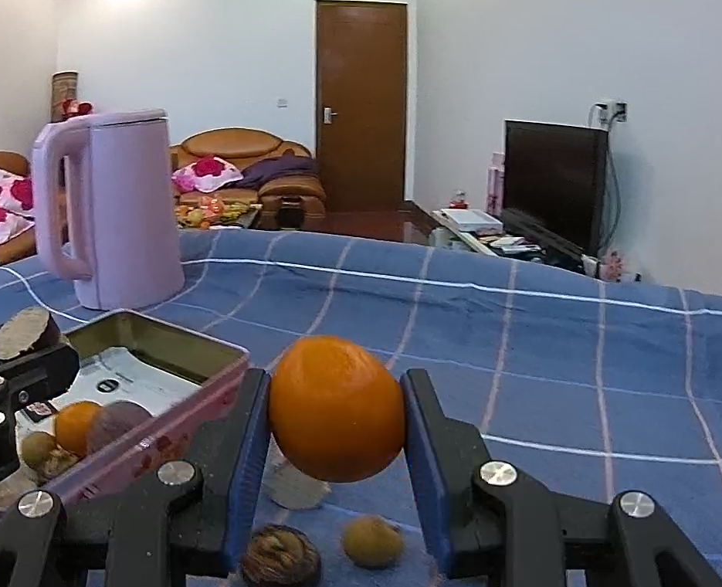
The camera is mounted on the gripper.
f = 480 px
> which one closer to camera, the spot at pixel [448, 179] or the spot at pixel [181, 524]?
the spot at pixel [181, 524]
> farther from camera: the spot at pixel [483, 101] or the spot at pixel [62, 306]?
the spot at pixel [483, 101]
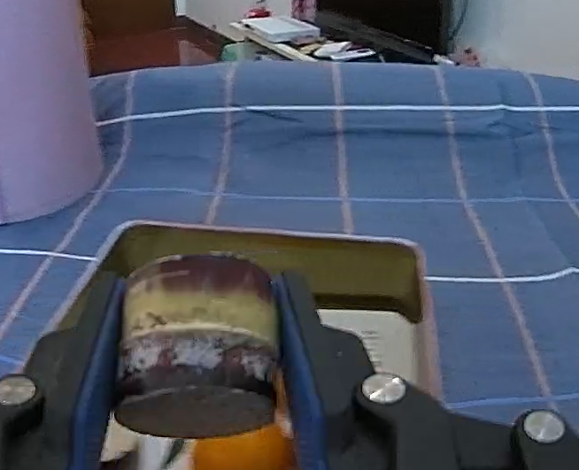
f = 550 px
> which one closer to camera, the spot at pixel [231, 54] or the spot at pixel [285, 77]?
the spot at pixel [285, 77]
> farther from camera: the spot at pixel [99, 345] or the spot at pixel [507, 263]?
the spot at pixel [507, 263]
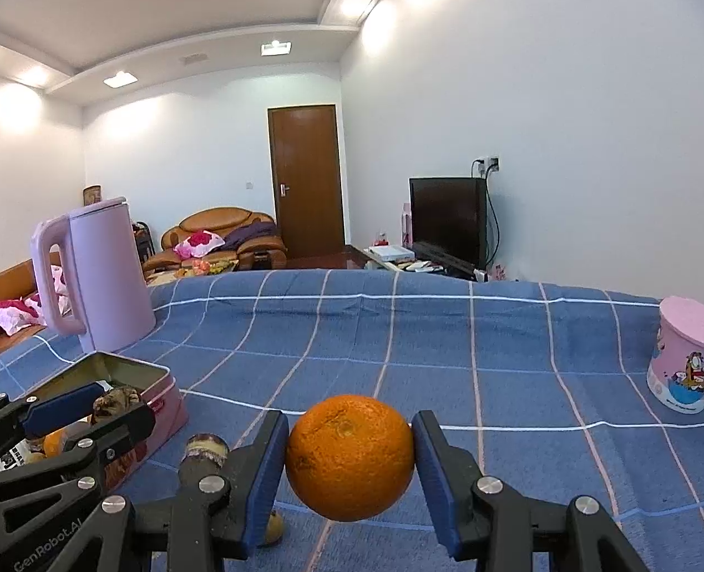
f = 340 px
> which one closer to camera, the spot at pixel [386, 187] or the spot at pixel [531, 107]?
the spot at pixel [531, 107]
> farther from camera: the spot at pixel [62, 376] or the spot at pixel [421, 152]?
the spot at pixel [421, 152]
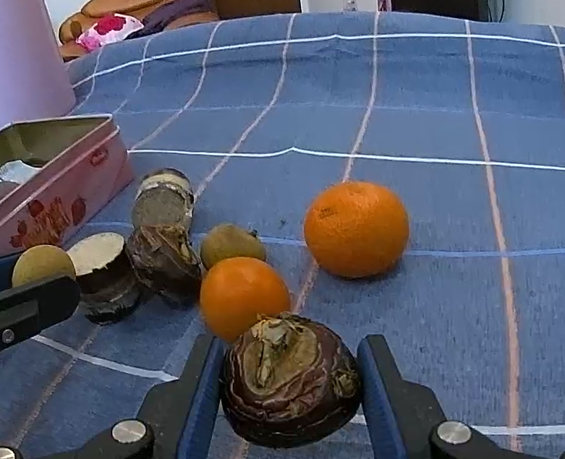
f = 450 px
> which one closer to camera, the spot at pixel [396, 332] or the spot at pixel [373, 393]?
the spot at pixel [373, 393]
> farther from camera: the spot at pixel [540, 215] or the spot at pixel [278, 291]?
the spot at pixel [540, 215]
